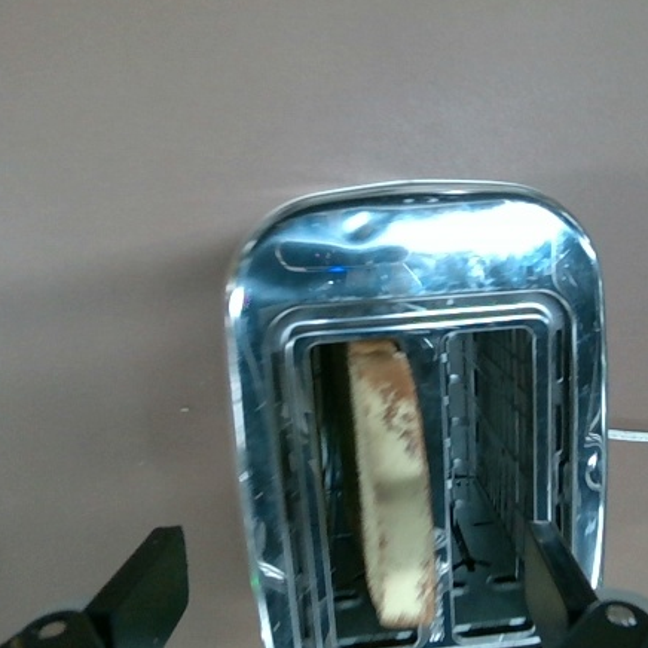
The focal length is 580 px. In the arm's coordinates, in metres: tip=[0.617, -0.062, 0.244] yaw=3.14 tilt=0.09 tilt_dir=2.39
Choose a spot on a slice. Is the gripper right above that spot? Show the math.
Slice: pixel (388, 430)
Going straight down, the gripper lands at: (354, 448)
Offset right in the image ≈ 0.013 m
Offset up in the image ≈ 0.009 m
Image right, in the arm's axes = (cos(yaw), sin(yaw)) = (cos(3.14), sin(3.14)) = (-1.000, 0.002)
Image up, in the arm's axes = (-sin(yaw), cos(yaw)) = (-0.002, -1.000)
Move = offset right × image right + offset up × image up = 0.013 × (-1.000, 0.002) + 0.009 × (-0.002, -1.000) = (-0.013, -0.009) m
Target = tip + move = (0.617, -0.062) + (-0.013, -0.009) = (0.604, -0.071) m
Length of the move = √((-0.013)² + (-0.009)²) = 0.016 m
Lined up (within 0.02 m)? 0.016 < 0.02, so yes
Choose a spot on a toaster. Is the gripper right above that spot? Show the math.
Toaster: pixel (471, 277)
Going straight down, the gripper lands at: (354, 448)
Offset right in the image ≈ 0.047 m
Offset up in the image ≈ 0.066 m
Image right, in the arm's axes = (cos(yaw), sin(yaw)) = (cos(3.14), sin(3.14)) = (-1.000, 0.002)
Image up, in the arm's axes = (-sin(yaw), cos(yaw)) = (-0.002, -1.000)
Move = offset right × image right + offset up × image up = 0.047 × (-1.000, 0.002) + 0.066 × (-0.002, -1.000) = (-0.047, -0.066) m
Target = tip + move = (0.617, -0.062) + (-0.047, -0.066) = (0.570, -0.128) m
Length of the move = √((-0.047)² + (-0.066)²) = 0.081 m
Lined up (within 0.02 m)? 0.081 ≥ 0.02, so no
